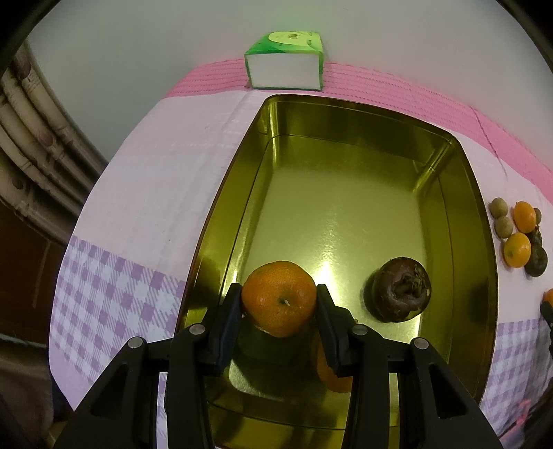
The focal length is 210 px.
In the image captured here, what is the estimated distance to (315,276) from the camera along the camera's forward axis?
0.445 ft

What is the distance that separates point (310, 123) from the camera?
6.70 inches

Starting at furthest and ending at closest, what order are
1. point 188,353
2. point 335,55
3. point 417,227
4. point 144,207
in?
point 335,55 > point 144,207 > point 417,227 > point 188,353

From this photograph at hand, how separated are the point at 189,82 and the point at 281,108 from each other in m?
0.25

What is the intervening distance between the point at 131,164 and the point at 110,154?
76.2 cm

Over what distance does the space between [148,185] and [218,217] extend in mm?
125

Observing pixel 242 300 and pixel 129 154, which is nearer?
pixel 242 300

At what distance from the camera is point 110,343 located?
119 millimetres

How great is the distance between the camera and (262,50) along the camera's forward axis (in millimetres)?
187

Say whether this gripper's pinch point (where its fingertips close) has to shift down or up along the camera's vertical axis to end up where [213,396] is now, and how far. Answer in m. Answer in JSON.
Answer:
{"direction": "down", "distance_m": 0.073}

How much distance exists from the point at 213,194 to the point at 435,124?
0.951 feet

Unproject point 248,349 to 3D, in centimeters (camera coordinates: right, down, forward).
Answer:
(-1.8, 7.3, 11.9)

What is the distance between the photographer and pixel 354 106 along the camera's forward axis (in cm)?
14.3

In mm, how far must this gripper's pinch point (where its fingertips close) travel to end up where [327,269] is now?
36

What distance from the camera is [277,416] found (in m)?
0.10

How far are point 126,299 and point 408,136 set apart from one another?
0.28 m

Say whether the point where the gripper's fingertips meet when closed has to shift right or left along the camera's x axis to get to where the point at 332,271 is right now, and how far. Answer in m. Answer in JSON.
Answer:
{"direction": "right", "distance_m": 0.037}

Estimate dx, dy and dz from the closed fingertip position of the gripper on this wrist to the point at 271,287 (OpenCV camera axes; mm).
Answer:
(-3, -9, -31)

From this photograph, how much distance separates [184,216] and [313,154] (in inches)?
4.79

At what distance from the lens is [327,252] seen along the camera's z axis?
14.2cm

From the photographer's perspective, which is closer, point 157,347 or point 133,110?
point 157,347

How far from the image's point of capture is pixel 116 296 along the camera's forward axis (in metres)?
0.14

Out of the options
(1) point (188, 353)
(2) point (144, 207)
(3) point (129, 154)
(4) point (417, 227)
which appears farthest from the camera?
(3) point (129, 154)

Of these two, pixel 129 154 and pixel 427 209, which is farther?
pixel 129 154

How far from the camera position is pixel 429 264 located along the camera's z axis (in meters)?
0.13

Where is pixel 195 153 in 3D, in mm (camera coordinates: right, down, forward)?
(-82, -80, 191)

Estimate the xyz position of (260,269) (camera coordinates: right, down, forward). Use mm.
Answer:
(-9, 19, 109)
